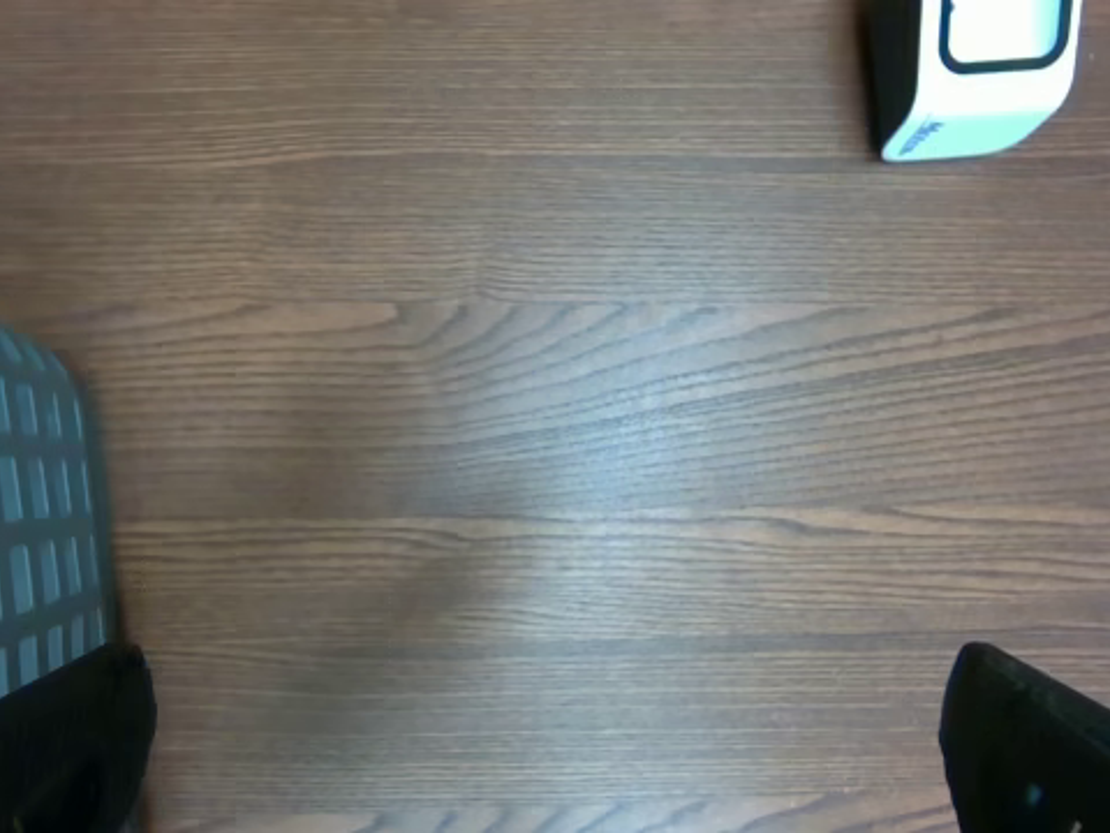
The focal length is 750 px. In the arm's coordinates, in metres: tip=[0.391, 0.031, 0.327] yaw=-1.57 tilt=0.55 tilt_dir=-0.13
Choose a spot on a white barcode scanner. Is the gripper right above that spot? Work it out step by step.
White barcode scanner: pixel (972, 56)
Going straight down, the gripper lands at: (488, 532)
Error right in the picture ~ 0.251 m
Error up in the picture ~ 0.255 m
Picture right, in the arm's axes = (cos(yaw), sin(yaw)) = (cos(-1.57), sin(-1.57)) = (0.001, -1.000)
Picture up, in the arm's axes = (-sin(yaw), cos(yaw)) = (1.000, 0.001)
Move = error right * picture right + error up * picture up = 0.251 * (0.001, -1.000) + 0.255 * (1.000, 0.001) = (0.255, -0.251) m
Target = tip + move = (0.391, 0.031) + (0.255, -0.251) = (0.646, -0.220) m
Length of the move = sqrt(0.255**2 + (-0.251)**2) = 0.358 m
Lined up (within 0.02 m)? 0.358 >= 0.02, so no
